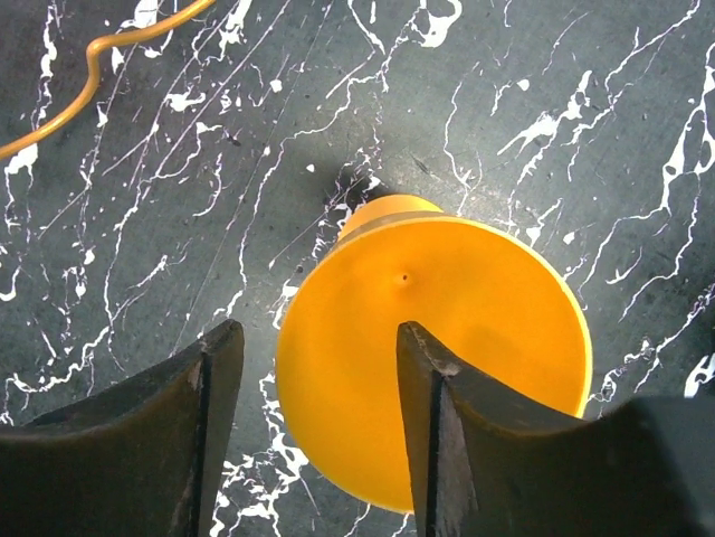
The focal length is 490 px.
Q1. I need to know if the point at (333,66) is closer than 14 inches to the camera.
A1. Yes

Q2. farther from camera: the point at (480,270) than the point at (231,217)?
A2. No

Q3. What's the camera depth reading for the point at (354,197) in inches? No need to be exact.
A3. Close to 11 inches.

